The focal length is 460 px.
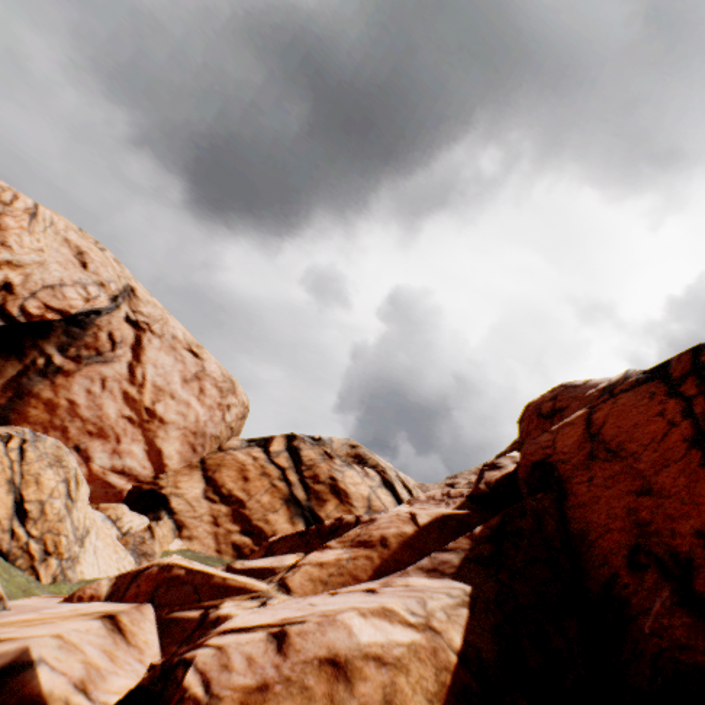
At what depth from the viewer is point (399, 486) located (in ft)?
135

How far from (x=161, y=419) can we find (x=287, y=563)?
2266 centimetres

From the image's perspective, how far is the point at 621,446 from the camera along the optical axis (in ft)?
42.9

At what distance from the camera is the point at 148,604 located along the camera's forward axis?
12347 millimetres

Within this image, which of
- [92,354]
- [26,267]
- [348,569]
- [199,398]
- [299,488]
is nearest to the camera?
[348,569]

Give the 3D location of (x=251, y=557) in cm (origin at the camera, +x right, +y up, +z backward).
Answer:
(-387, -783, -1783)

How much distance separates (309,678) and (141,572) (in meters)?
9.56

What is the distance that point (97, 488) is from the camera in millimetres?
30157

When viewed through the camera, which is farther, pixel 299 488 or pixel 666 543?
pixel 299 488

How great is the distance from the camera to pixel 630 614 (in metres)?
10.2

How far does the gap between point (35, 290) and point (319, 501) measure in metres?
23.4

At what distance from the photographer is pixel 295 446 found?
39524 mm

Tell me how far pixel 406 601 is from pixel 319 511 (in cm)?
2626

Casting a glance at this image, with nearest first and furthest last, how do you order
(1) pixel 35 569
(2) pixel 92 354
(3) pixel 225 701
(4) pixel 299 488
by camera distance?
1. (3) pixel 225 701
2. (1) pixel 35 569
3. (2) pixel 92 354
4. (4) pixel 299 488

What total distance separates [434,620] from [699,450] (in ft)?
25.8

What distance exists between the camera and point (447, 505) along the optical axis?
31684 mm

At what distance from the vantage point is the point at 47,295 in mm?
28788

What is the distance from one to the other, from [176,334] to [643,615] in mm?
35199

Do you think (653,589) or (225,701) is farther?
(653,589)

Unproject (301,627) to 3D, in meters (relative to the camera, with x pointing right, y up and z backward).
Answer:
(-0.80, -4.20, -7.17)

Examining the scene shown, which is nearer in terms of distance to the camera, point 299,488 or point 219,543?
point 219,543

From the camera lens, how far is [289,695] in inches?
243

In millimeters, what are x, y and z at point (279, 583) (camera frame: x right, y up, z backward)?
(-2016, -6304, -12762)
